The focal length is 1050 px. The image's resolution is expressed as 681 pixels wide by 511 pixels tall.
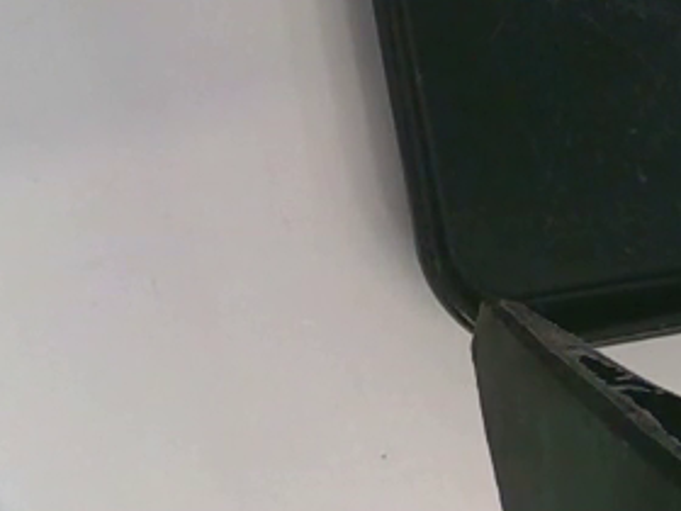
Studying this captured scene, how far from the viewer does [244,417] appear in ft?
1.083

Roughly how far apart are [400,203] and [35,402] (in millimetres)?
132

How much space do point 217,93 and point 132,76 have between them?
0.092ft

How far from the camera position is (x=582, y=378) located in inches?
4.55

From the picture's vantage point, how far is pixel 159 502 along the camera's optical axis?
323mm

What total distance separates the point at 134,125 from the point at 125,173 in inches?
0.63

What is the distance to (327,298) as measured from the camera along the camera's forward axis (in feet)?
1.107

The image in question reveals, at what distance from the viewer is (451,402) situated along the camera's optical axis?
0.343m

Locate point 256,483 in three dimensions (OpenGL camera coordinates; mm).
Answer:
(-27, -71, -330)

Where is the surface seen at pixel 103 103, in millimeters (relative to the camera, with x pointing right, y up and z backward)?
(-77, 49, -328)

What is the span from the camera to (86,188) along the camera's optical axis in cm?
32.5

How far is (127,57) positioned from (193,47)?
22mm

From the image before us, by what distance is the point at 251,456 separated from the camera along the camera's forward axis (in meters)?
0.330

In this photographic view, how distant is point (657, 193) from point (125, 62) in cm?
18.1

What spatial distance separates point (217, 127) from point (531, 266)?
0.111 meters

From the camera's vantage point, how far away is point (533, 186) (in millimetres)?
353

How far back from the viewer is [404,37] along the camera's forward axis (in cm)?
33.8

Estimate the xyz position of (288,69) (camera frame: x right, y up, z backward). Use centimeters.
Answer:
(-1.8, 6.1, -34.0)
